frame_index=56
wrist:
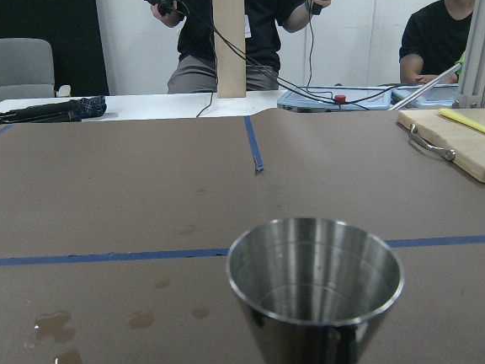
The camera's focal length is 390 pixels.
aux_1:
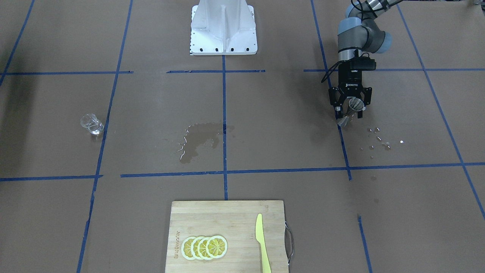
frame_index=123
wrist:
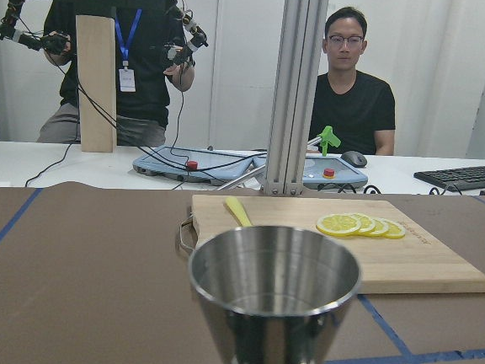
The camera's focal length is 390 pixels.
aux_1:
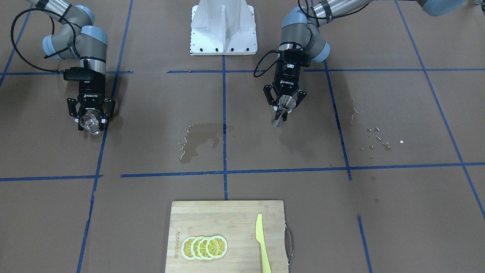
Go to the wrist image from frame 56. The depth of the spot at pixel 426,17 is 170.4 cm.
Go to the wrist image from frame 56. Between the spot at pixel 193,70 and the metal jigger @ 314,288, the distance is 140.5 cm.
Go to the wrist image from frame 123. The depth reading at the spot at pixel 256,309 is 13.9 cm.
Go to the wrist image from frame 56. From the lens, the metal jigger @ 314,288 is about 13.4 cm away.
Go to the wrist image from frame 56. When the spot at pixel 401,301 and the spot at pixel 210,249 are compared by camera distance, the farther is the spot at pixel 210,249.
